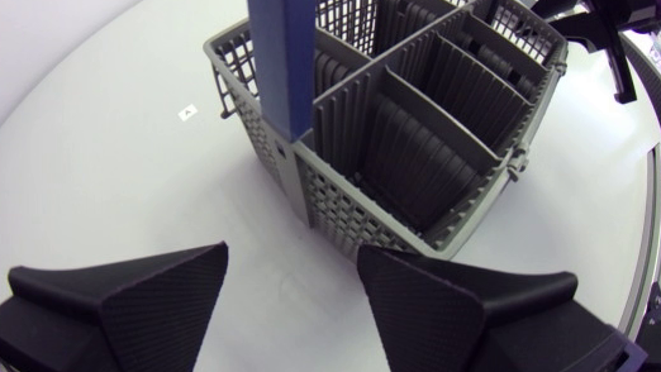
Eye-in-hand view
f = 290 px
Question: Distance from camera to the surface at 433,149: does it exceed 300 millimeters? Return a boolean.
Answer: false

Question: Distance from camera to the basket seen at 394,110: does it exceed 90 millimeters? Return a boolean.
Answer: true

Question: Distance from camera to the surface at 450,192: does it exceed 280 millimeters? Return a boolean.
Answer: false

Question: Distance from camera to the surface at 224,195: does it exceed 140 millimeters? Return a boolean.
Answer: true

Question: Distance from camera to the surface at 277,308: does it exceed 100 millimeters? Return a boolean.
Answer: true

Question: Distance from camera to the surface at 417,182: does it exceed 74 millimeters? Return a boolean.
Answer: true

